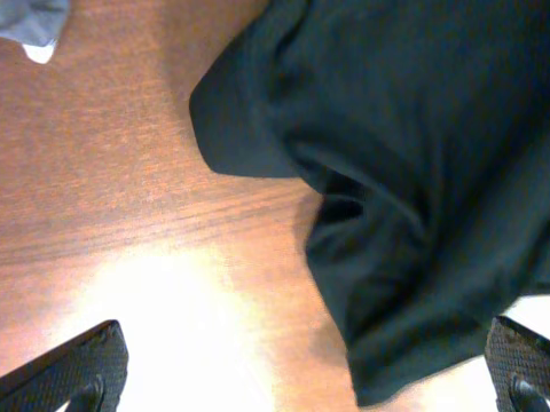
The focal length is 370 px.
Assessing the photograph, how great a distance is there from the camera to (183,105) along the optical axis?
27.5 centimetres

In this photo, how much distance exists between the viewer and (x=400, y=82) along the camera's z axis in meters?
0.26

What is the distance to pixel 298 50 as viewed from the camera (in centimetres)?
25.6

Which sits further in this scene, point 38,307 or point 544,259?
point 38,307

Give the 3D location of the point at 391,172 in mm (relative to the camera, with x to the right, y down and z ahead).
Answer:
(89, -26, 277)

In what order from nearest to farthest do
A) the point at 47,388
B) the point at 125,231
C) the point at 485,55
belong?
the point at 47,388, the point at 485,55, the point at 125,231

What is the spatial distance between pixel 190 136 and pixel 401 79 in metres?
0.16

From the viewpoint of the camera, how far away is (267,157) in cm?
28.1

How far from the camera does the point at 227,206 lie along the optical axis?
29.9 cm

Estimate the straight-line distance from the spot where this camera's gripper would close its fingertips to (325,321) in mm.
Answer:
246

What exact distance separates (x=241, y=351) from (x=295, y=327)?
56 mm

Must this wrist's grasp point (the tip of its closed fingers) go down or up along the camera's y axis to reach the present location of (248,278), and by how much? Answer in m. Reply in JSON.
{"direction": "down", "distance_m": 0.028}

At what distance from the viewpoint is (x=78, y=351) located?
0.262 ft

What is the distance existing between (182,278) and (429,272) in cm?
20.5

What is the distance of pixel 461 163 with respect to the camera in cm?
27.2

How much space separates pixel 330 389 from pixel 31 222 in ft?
0.99

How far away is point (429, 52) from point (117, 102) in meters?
0.22

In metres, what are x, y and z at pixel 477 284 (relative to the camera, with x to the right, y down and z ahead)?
(0.162, 0.063, 0.283)

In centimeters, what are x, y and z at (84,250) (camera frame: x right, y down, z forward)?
(-15.6, 3.6, 32.1)

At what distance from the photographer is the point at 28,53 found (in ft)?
0.84

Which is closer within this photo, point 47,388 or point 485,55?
point 47,388

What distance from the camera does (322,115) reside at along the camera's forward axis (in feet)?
0.88

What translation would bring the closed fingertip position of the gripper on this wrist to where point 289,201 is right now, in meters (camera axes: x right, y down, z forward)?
(0.004, -0.037, 0.199)

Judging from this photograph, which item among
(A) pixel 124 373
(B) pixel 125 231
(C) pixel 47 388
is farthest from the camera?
(B) pixel 125 231

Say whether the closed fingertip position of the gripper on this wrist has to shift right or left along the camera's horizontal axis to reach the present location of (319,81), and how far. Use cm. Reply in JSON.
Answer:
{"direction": "right", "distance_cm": 2.4}

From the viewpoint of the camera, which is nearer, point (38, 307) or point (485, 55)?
point (485, 55)

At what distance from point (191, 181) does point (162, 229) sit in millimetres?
49
